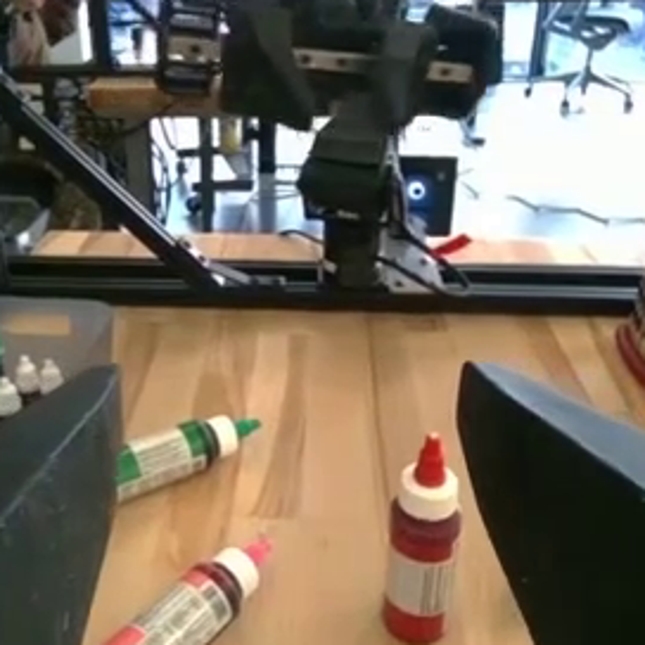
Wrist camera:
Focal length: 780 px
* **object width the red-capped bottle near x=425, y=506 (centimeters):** 3.1
